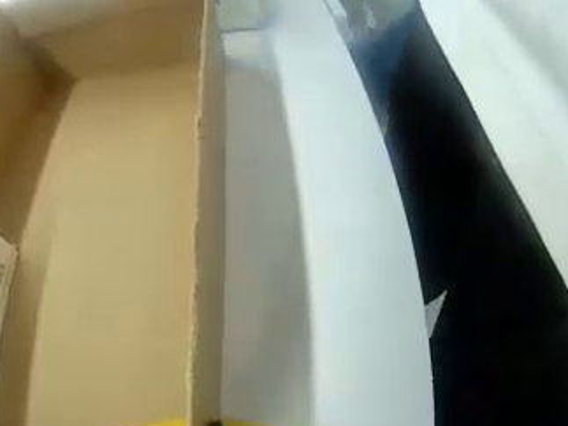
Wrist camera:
- Determine whether the spot at pixel (327, 312) is positioned farther from the camera than the shoe box at (123, 166).
[A] No
[B] Yes
- A
- The spot at pixel (361, 134) is how far from the camera?
[A] 63.0cm
[B] 37.7cm
[C] 22.6cm
[D] 105.3cm
- C
- Say the depth of the spot at pixel (180, 301).
[A] 8.7cm
[B] 16.4cm
- B
- Guess how far the spot at pixel (71, 30) is from the lens.
[A] 100.5cm
[B] 217.7cm
[C] 21.4cm
[D] 46.4cm
- C
- Has the spot at pixel (389, 199) got more than 32cm of space between it and the camera?
[A] No
[B] Yes
- A
- what is distance of the spot at pixel (319, 164) to the camera
[A] 21.2cm
[B] 11.5cm
- A
